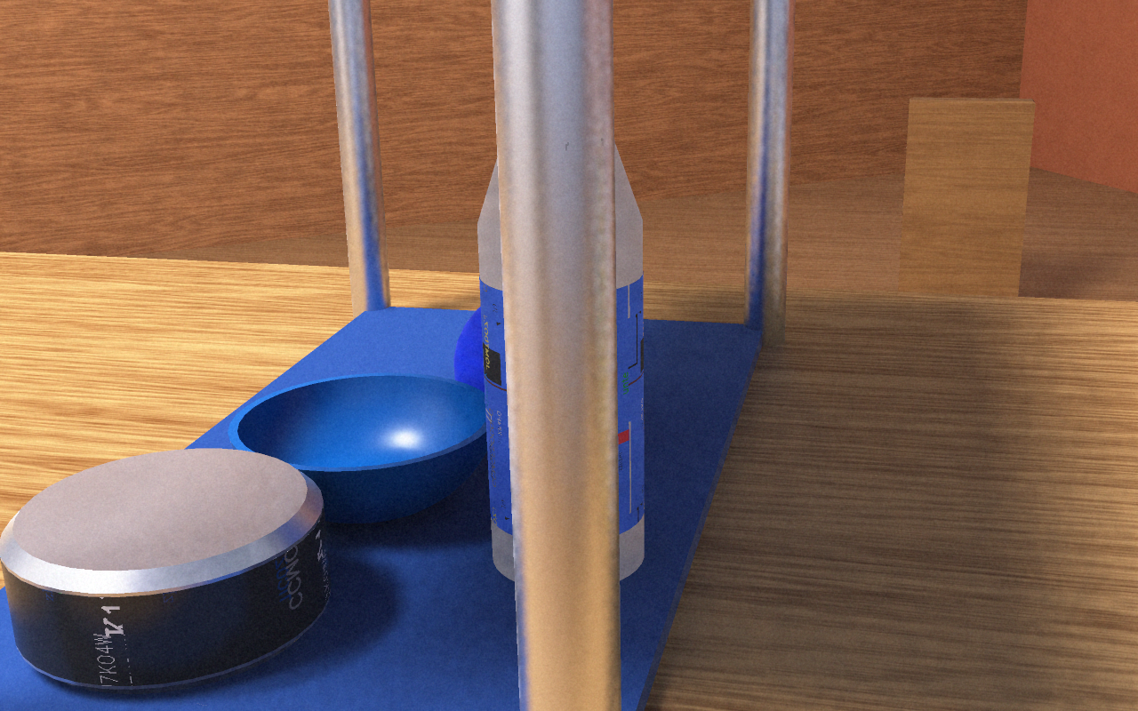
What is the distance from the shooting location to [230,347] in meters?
0.62

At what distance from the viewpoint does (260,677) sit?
0.34 m

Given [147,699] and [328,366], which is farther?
[328,366]

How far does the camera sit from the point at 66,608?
0.32 m

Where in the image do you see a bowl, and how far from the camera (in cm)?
[371, 437], 46.8 cm

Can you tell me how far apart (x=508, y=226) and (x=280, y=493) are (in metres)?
0.17

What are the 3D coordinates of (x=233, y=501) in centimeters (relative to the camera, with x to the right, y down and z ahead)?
(-9.1, 4.0, 35.9)

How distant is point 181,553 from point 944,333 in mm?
400

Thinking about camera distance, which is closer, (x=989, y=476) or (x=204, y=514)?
(x=204, y=514)

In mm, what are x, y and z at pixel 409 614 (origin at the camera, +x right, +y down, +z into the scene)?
(-45, 72, 369)

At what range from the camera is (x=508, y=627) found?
361 mm

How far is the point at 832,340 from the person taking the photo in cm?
61.1

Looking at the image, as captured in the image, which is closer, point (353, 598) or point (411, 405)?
point (353, 598)

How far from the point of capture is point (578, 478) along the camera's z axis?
224mm

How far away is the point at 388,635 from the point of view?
35.9cm

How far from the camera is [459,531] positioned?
41.7 cm

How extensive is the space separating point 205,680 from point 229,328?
34.0 centimetres

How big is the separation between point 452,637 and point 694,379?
0.22 metres
